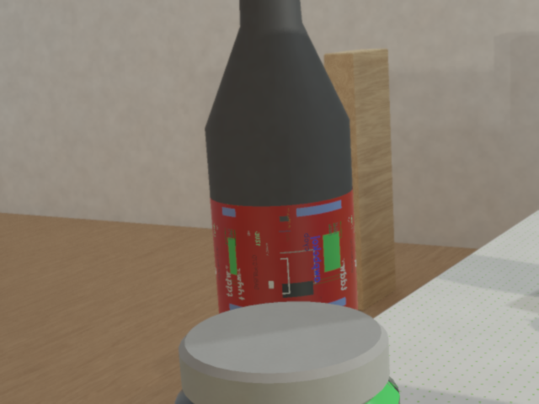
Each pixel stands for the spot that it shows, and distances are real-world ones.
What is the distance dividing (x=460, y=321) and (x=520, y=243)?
9.51 inches

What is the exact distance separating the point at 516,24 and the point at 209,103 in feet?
4.91

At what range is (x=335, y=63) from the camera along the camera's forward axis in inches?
108.72

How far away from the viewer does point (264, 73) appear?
1.353 ft

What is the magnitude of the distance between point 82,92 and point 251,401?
439.6 centimetres

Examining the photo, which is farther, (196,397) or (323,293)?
(323,293)

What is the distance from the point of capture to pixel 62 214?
15.500ft

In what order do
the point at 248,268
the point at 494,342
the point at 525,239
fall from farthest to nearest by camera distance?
the point at 525,239
the point at 494,342
the point at 248,268

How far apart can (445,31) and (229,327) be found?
131.87 inches

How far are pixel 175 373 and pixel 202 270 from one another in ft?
3.47

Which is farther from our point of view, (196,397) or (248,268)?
(248,268)

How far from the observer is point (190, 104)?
4145mm

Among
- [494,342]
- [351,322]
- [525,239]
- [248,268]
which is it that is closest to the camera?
[351,322]

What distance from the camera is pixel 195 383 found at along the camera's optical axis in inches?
9.44

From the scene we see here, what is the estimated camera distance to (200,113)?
4.13 metres

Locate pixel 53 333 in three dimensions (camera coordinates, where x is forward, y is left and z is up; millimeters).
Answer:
(2870, 732, -447)

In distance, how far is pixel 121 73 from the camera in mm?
4315

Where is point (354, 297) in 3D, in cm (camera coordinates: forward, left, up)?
(44.7, -4.5, -5.0)

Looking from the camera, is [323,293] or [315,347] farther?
[323,293]

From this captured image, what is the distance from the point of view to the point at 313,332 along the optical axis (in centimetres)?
25.6

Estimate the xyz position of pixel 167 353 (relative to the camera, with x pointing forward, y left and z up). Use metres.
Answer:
(2.625, 0.317, -0.471)

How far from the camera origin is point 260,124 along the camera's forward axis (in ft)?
1.34

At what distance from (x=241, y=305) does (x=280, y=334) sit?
178mm
